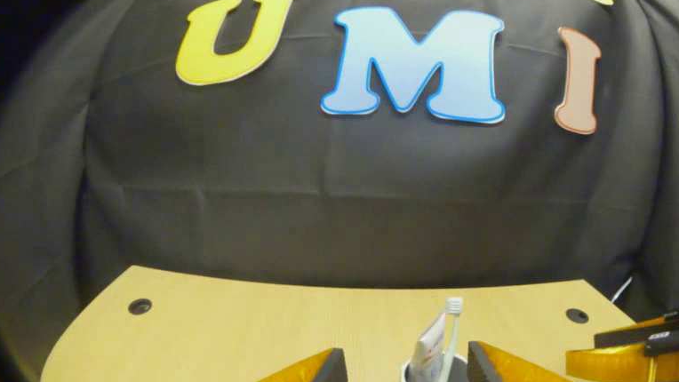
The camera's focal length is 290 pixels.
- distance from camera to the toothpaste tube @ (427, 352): 21.7cm
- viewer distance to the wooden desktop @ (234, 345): 40.7cm
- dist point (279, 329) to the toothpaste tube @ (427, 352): 34.1cm
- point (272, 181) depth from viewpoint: 68.8cm
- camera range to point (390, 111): 63.4cm
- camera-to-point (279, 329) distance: 46.6cm
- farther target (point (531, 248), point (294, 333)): point (531, 248)
